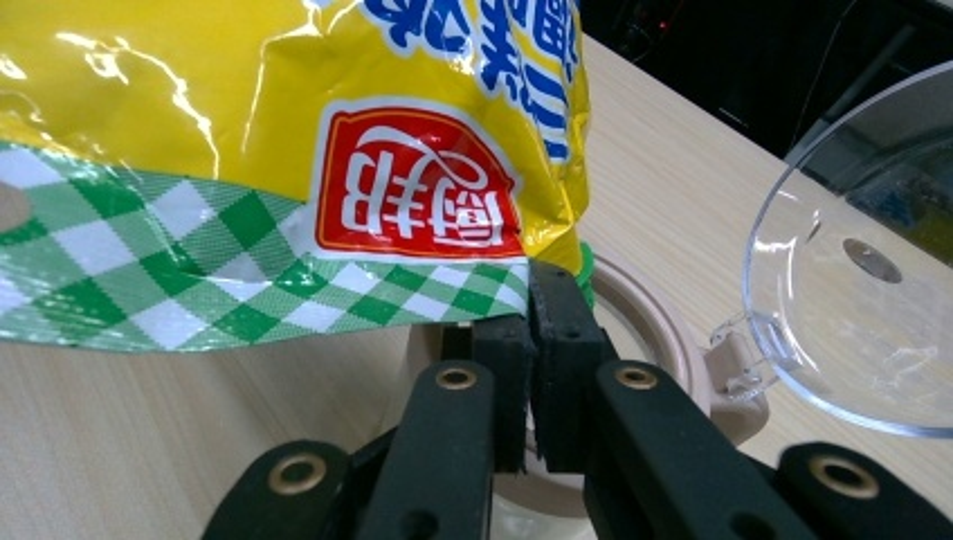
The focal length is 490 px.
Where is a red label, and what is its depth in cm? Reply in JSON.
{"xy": [414, 201], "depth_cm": 9.0}
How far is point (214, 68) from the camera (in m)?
0.071
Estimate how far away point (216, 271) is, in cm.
7.2
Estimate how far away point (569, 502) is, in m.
0.099
